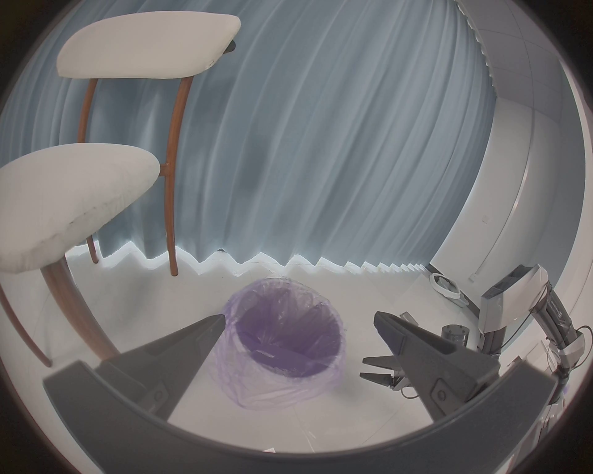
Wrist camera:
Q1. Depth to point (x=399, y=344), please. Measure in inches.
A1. I'd estimate 2.4 inches.

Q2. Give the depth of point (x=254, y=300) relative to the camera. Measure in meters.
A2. 0.290 meters from the camera.

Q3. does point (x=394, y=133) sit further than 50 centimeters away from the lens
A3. yep

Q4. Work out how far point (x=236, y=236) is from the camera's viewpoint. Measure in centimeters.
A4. About 63.1 centimeters from the camera.

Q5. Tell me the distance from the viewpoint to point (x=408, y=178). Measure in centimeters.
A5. That's 79.3 centimeters.

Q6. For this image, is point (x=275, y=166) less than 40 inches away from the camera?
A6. yep

